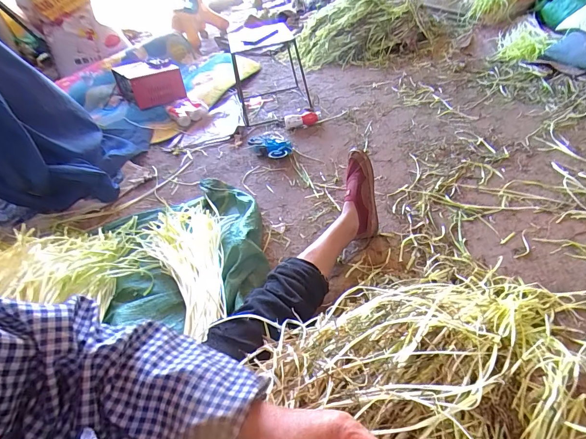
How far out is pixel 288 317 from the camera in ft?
2.037

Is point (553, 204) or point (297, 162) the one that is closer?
point (553, 204)

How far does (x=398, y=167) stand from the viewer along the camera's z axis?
113.7cm

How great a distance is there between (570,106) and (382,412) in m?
1.504

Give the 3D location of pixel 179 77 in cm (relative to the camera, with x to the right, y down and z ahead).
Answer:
(-54.3, -68.8, 169.7)

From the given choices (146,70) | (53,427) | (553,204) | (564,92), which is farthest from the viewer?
(146,70)

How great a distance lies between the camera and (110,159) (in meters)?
1.354

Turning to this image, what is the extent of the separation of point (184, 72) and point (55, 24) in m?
0.854

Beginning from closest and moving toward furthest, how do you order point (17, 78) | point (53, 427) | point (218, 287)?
point (53, 427)
point (218, 287)
point (17, 78)

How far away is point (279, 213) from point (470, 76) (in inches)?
51.78

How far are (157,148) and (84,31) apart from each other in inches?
53.65

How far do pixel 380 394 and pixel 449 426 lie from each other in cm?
10.5

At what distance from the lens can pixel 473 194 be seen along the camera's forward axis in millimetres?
975

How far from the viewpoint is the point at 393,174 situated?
110.6 centimetres

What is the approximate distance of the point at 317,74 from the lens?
1.904 meters

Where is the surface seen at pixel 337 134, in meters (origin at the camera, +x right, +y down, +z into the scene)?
(0.180, -0.335, 1.337)

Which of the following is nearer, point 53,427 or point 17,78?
point 53,427

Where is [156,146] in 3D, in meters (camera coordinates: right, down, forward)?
(-0.573, -0.312, 1.495)

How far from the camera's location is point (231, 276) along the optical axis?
0.793 m

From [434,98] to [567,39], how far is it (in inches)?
34.02

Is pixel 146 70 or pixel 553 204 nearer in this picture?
pixel 553 204

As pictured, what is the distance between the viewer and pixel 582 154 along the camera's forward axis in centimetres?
105.5

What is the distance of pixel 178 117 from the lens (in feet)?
5.201
